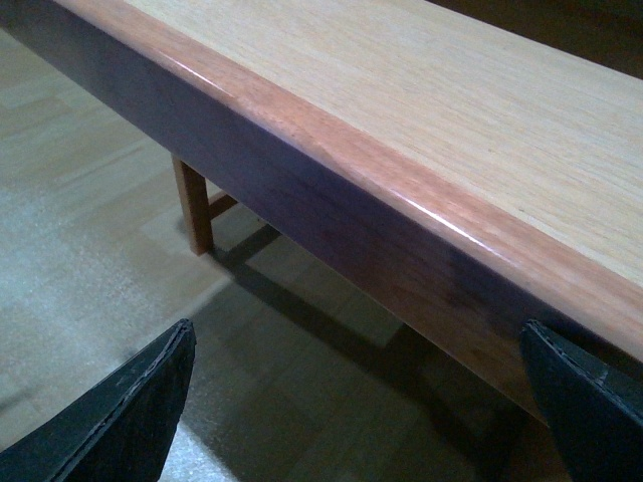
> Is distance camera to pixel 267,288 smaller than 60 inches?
yep
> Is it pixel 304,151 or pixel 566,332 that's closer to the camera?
pixel 566,332
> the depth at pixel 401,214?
4.3 inches
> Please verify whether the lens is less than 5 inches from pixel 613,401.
yep
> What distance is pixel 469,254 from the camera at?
4.0 inches
